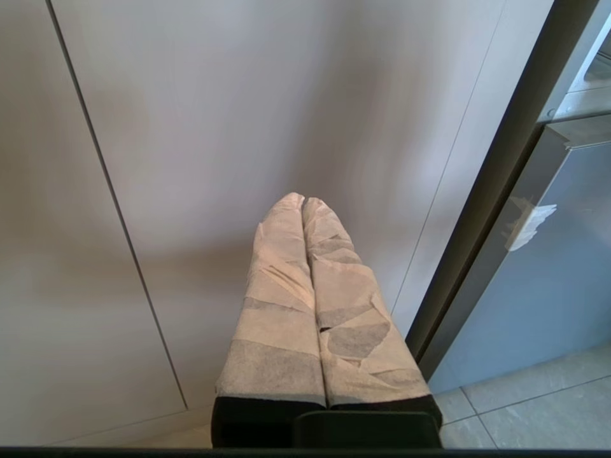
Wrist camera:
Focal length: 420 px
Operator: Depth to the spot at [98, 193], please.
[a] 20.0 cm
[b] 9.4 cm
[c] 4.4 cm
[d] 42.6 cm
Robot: d
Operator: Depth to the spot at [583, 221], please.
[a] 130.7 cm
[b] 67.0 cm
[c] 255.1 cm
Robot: b
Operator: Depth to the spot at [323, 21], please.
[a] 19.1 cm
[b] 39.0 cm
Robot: b
